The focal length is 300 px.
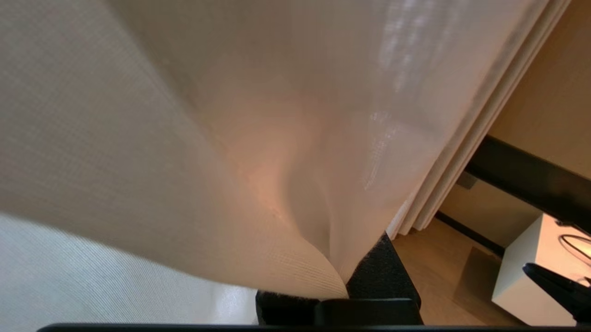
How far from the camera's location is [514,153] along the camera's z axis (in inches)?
49.29

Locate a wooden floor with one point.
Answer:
(443, 276)

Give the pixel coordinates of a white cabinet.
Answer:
(521, 294)
